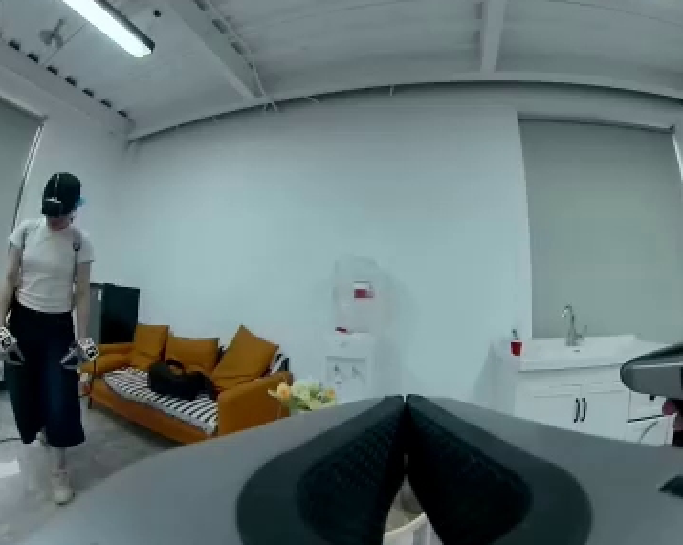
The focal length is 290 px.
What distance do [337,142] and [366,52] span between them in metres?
0.729

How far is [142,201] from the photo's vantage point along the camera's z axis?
2.833 metres

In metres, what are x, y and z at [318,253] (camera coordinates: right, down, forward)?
(-0.164, -0.134, 2.067)

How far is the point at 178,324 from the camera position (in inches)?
97.71

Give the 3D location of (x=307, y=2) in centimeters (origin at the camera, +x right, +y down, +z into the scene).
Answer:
(-30.4, -170.7, 143.9)

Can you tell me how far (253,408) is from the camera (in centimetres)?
163.2

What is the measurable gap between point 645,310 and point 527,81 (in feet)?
6.378

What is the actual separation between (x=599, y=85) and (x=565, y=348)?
1.952 m

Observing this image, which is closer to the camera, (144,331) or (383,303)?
(383,303)

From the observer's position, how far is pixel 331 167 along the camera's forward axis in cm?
209.4

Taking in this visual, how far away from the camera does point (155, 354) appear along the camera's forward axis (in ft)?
7.413

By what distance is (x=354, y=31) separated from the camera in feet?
5.373

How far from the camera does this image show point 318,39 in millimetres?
1750

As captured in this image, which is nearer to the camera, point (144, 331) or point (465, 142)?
point (465, 142)

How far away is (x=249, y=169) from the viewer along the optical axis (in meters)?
2.359

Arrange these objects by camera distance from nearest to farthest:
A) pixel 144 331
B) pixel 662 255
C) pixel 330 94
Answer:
pixel 662 255 < pixel 330 94 < pixel 144 331

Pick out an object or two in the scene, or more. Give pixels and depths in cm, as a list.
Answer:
- orange sofa [190,385]: 175.3 cm

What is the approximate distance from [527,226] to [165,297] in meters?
3.018
